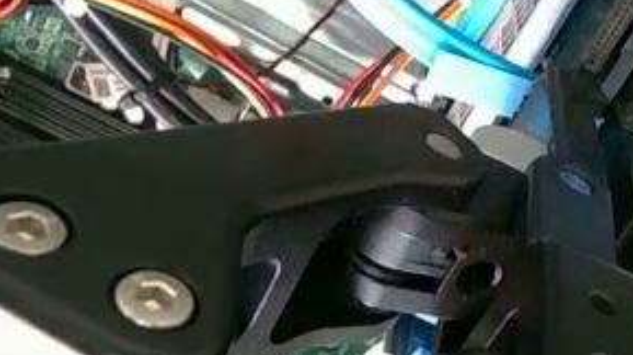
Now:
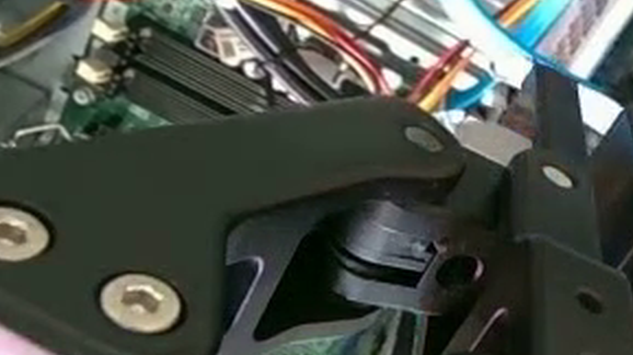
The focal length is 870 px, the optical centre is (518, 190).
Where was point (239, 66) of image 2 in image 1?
[118, 109]
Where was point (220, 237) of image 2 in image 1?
on the gripper
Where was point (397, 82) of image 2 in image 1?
hidden
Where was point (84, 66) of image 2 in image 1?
out of view
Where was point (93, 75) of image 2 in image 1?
out of view
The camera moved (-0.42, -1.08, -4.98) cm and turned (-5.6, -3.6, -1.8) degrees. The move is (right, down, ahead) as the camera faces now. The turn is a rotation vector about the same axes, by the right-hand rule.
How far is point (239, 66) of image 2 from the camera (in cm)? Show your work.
Same point in image 1: (118, 109)
Lens distortion: small
With the camera's turn undone = (118, 109) rotated by (5.6, 3.6, 1.8) degrees = (181, 14)
Shift in x = 181 - 239 = -58 px
Pixels from centre = 181 - 518 = -337 px
Depth = (focal length * move right - pixels from centre * move ahead) / shift = (870 * (-0.42) - (-337) * (-4.98)) / (-58) = (-365.4 - 1678.26) / (-58) = -2043.66 / (-58) = 35.2 cm
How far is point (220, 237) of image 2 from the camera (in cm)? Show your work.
Same point in image 1: it moves with the camera, so can't triangulate
Depth by eye: about 8.0 cm
